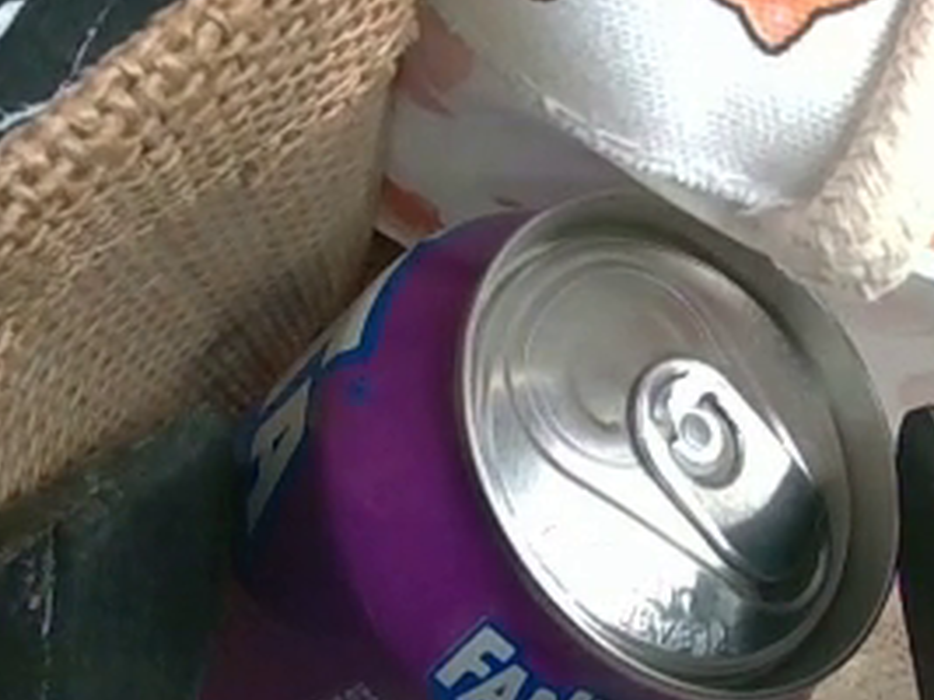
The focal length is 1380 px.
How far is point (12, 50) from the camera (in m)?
0.218
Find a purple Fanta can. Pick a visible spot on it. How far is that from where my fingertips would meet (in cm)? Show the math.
Where the fingertips would meet: pixel (571, 434), depth ≈ 14.9 cm
Purple Fanta can: pixel (568, 491), depth ≈ 12.2 cm
Forward = object depth - fingertip depth = 12.2 - 14.9 = -2.7 cm
Right of the fingertips ≈ 0.1 cm
Down from the fingertips ≈ 0.2 cm
Total distance = √(forward² + right² + down²) = √((-2.7)² + 0.1² + 0.2²) = 2.7 cm
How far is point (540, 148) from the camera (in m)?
0.156
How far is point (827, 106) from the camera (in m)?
0.143
